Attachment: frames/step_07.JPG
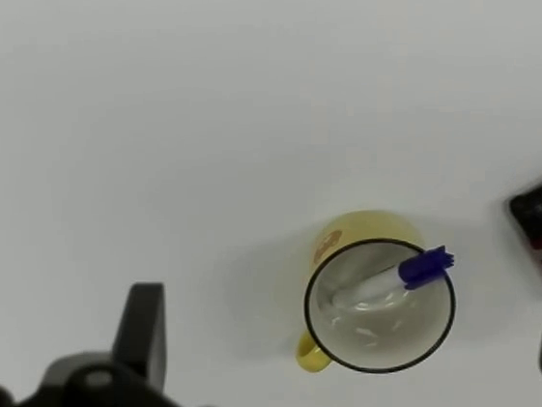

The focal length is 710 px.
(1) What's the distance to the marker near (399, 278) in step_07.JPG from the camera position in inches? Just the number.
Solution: 18.4
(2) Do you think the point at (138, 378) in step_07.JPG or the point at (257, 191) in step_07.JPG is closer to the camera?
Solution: point at (138, 378) in step_07.JPG
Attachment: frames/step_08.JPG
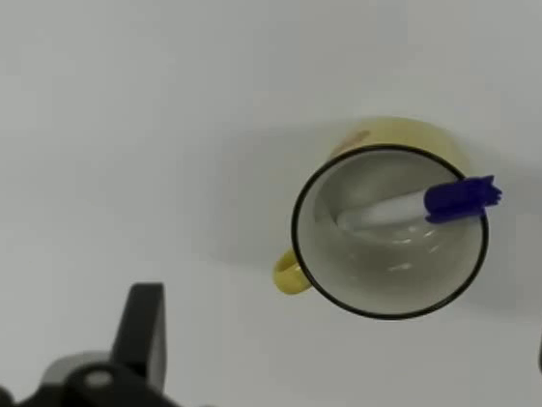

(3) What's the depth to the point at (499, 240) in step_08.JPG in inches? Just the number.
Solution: 17.4
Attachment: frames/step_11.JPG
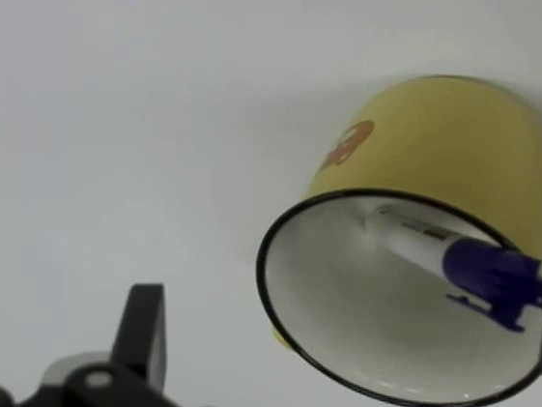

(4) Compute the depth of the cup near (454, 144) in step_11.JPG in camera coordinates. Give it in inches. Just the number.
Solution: 9.1
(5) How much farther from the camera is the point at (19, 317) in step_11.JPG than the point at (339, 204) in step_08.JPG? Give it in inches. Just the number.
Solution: 2.8
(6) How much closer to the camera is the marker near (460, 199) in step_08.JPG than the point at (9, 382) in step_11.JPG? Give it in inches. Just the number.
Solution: 9.9
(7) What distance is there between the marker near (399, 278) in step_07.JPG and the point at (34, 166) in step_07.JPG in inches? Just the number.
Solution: 11.2
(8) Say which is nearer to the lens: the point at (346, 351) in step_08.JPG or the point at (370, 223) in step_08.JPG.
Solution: point at (370, 223) in step_08.JPG
